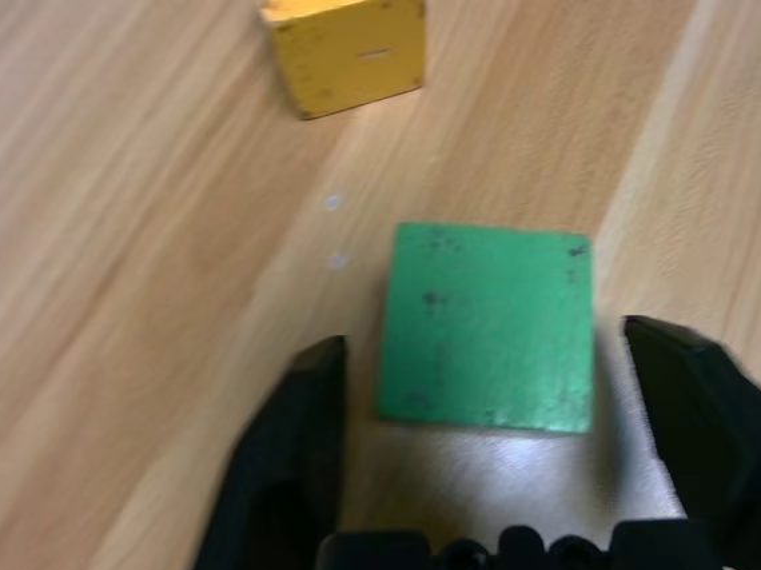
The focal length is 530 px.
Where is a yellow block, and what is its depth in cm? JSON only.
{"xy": [346, 52], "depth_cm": 13.8}
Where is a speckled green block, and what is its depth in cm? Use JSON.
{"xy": [489, 339], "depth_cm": 10.2}
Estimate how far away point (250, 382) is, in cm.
14.1
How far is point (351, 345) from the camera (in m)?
0.14
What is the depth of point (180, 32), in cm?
16.8
